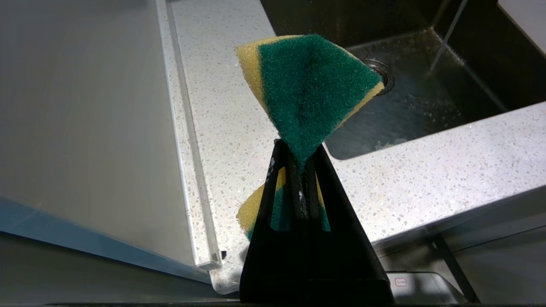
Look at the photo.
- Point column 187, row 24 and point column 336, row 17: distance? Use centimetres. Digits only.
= 36
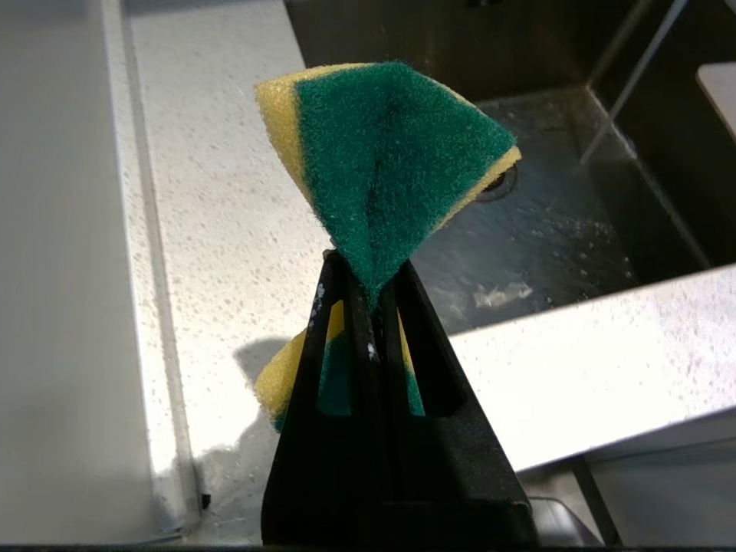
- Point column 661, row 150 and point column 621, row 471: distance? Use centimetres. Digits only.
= 57
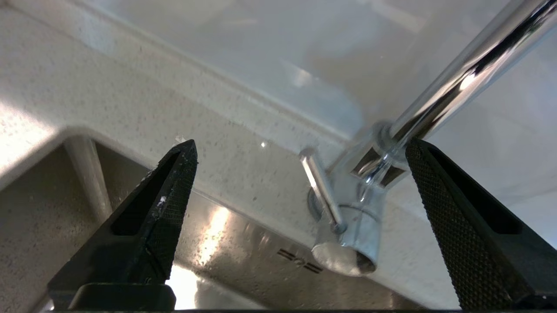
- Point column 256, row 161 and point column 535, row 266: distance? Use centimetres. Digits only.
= 24
